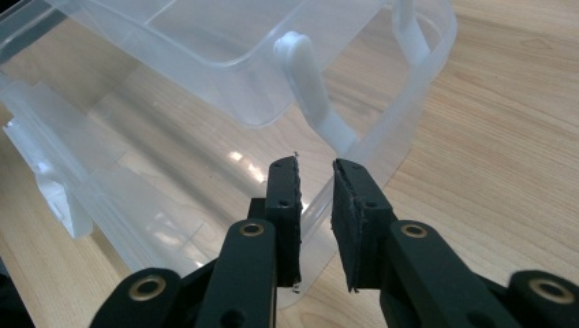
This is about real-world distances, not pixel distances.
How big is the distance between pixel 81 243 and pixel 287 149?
188 millimetres

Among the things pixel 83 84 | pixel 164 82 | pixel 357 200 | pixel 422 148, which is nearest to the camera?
pixel 357 200

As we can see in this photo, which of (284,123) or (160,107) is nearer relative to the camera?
(284,123)

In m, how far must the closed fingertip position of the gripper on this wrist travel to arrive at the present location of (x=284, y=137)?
0.143

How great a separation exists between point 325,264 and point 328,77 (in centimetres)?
16.7

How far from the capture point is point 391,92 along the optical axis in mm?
251

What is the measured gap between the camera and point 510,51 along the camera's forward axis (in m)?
0.247

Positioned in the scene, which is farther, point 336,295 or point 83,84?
point 83,84

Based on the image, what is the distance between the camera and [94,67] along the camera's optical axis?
365 mm

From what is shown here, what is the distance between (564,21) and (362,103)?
0.184 meters

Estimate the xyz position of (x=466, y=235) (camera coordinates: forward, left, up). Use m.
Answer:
(0.186, -0.112, -0.045)

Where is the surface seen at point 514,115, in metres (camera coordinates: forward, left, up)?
(0.218, -0.167, 0.036)

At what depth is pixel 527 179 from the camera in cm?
19.5

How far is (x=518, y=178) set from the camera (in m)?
0.196

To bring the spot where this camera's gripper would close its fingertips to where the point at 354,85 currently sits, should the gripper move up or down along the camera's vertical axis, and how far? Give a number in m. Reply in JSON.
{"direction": "up", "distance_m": 0.076}

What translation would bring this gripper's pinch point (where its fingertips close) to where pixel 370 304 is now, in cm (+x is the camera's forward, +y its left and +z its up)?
(6.6, -4.1, -7.8)

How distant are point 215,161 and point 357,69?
6.03 inches

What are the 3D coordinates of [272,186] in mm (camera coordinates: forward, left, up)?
(88, 5, -7)

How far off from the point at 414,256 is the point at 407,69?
239 mm

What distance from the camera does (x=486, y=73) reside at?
0.241 m

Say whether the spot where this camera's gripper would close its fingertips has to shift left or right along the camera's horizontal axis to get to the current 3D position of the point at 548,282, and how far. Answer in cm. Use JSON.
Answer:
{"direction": "right", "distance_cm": 4.0}

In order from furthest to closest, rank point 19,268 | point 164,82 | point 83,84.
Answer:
point 83,84 → point 164,82 → point 19,268

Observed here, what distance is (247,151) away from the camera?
0.830 ft

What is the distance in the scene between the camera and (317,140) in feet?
0.798

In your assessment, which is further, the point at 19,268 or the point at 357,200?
the point at 19,268

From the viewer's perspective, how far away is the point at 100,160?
281mm

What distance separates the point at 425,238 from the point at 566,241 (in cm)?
17.2
